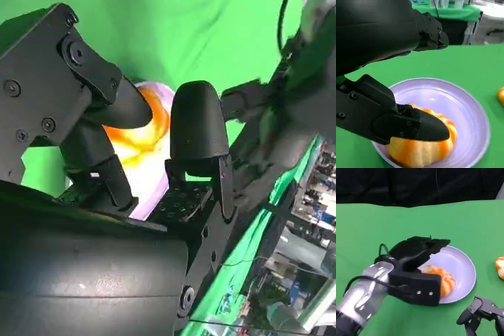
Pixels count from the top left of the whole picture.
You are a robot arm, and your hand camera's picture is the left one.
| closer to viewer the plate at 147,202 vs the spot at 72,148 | spot at 72,148 |
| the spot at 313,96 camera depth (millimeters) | 169 |
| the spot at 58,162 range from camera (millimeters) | 263 |
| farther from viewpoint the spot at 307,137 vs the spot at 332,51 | spot at 307,137 |
